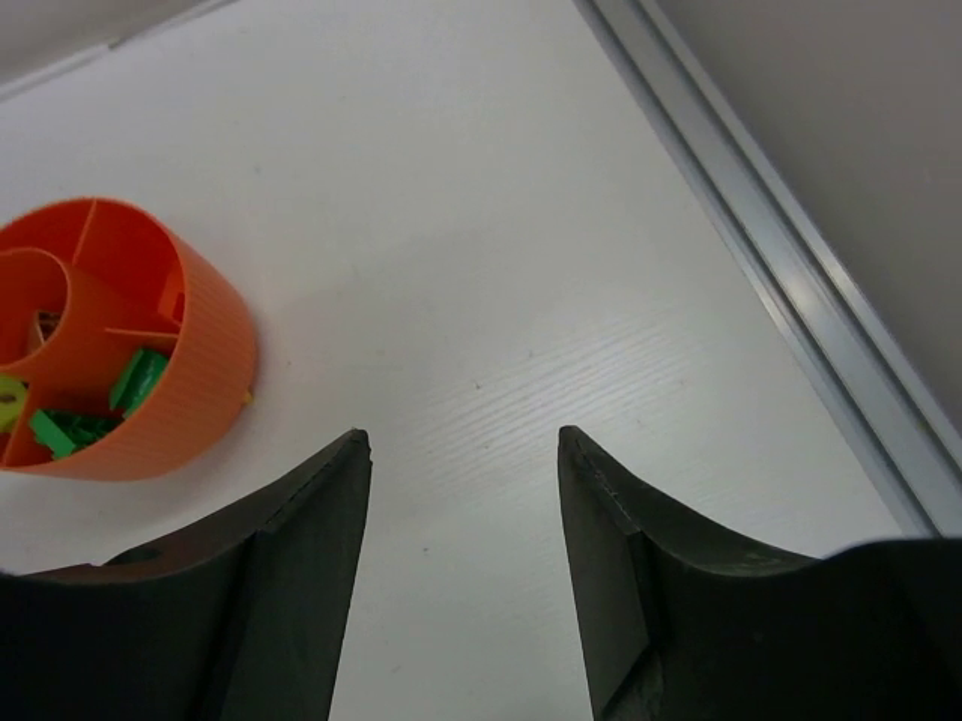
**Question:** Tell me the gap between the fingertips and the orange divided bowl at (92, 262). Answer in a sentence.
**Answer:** The distance separating the orange divided bowl from the fingertips is 11.0 inches.

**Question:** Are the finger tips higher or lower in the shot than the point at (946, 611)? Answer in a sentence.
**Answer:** The finger tips are higher in the shot.

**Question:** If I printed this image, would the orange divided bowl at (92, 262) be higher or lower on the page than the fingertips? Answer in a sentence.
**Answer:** The orange divided bowl at (92, 262) is higher in the image.

